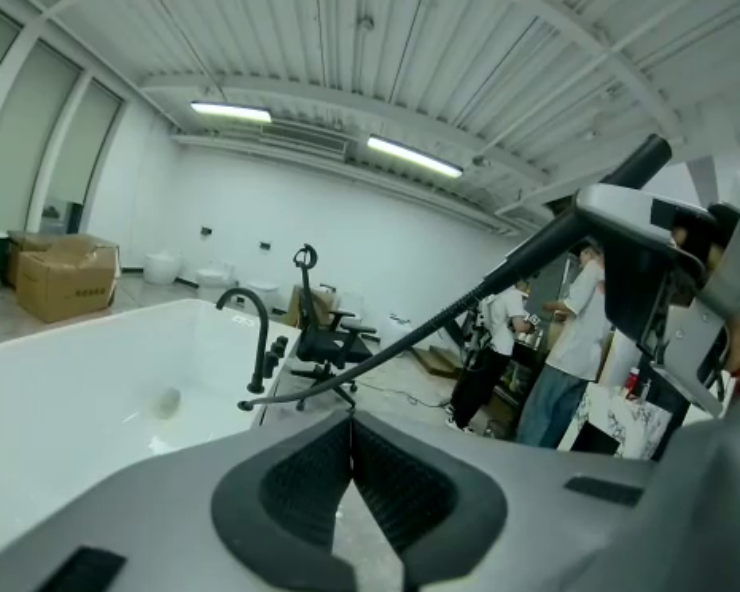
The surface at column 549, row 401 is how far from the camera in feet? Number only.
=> 4.5
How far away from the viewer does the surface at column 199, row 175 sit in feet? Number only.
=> 11.0
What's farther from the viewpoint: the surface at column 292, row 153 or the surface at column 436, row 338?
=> surface at column 436, row 338
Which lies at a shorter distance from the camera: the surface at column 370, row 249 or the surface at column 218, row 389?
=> surface at column 218, row 389
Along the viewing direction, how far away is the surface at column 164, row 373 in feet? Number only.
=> 3.1
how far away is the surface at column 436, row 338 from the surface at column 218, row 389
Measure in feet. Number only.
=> 11.8
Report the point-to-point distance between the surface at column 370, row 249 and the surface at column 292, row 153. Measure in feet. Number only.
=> 6.3
